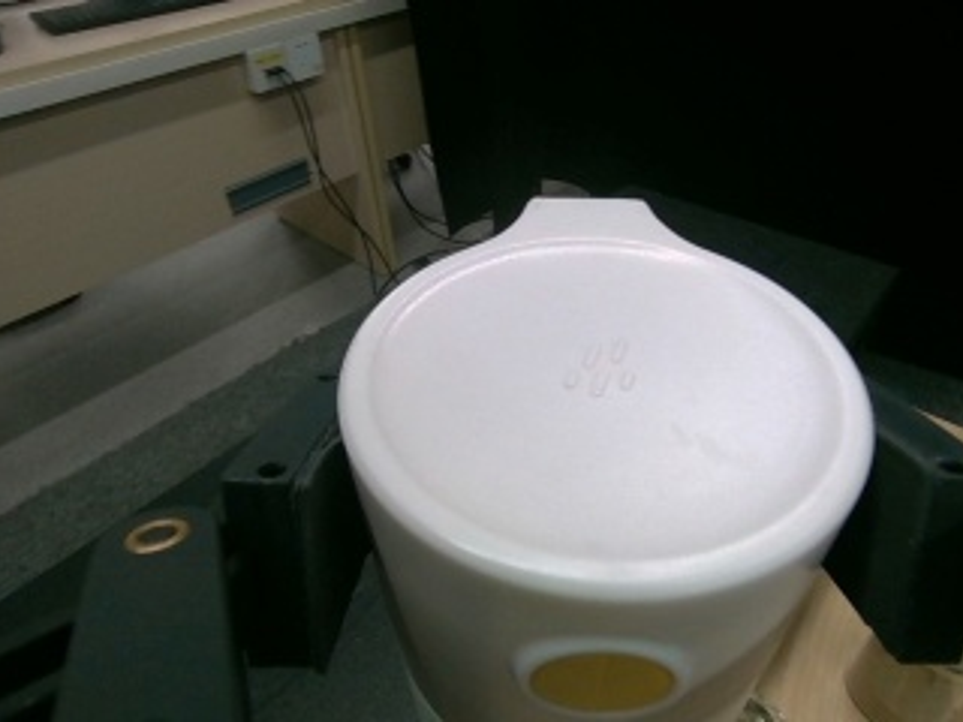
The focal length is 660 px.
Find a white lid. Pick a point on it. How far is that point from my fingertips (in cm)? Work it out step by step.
Where the fingertips would meet: pixel (567, 407), depth ~ 11.4 cm
White lid: pixel (606, 413), depth ~ 7.5 cm
Forward = object depth - fingertip depth = 7.5 - 11.4 = -3.9 cm
Right of the fingertips ~ 0.1 cm
Down from the fingertips ~ -0.2 cm
Distance = sqrt(forward**2 + right**2 + down**2) = sqrt((-3.9)**2 + 0.1**2 + (-0.2)**2) = 3.9 cm
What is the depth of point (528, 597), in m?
0.062
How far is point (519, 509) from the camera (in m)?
0.066
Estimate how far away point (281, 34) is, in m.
1.397
